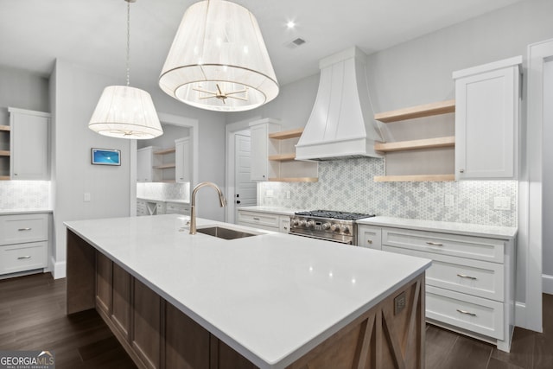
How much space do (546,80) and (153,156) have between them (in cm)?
751

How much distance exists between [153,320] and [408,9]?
3.28 metres

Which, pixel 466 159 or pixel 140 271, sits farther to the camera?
pixel 466 159

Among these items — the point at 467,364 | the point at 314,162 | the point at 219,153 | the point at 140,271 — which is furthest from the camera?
the point at 219,153

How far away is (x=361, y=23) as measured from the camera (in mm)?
2945

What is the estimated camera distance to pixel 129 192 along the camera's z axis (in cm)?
441

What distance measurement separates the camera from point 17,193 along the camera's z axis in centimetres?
408

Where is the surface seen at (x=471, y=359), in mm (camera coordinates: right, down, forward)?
(1406, 1266, 2080)

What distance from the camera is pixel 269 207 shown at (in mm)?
4559

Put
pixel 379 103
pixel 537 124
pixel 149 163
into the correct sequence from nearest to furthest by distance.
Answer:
1. pixel 537 124
2. pixel 379 103
3. pixel 149 163

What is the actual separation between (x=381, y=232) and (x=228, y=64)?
222 cm

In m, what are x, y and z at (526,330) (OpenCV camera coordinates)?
(2.16, 1.26, 2.49)

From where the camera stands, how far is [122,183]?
14.3 feet

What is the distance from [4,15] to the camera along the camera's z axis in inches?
110

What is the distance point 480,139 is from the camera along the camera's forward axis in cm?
247

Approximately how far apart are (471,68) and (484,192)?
113 centimetres

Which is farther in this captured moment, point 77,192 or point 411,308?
point 77,192

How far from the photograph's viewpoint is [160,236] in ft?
6.56

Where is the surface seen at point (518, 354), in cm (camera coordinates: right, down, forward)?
(180, 126, 214)

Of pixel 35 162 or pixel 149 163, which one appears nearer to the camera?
pixel 35 162

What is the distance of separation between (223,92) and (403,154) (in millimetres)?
2337

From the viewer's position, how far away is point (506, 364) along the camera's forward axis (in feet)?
6.66

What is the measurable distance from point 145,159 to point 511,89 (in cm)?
750
